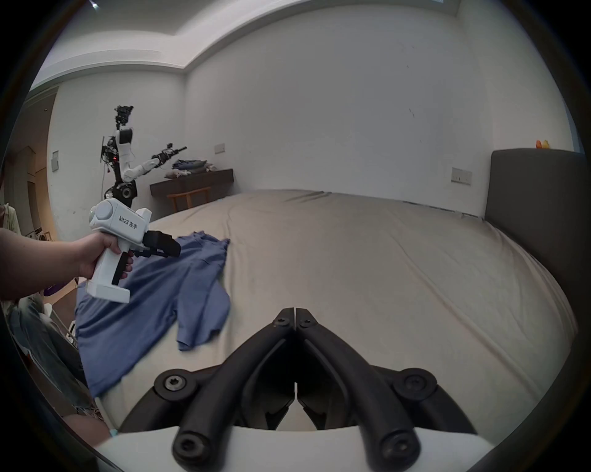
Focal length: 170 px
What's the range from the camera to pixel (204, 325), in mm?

Its depth is about 230 mm.

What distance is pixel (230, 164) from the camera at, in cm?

It's about 163.0 cm away.

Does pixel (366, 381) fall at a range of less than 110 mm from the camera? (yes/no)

Yes.

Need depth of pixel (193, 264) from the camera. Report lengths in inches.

14.2 in or so.

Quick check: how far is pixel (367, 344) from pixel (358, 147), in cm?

It comes to 121.5 cm.

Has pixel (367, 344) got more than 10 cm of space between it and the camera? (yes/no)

Yes.

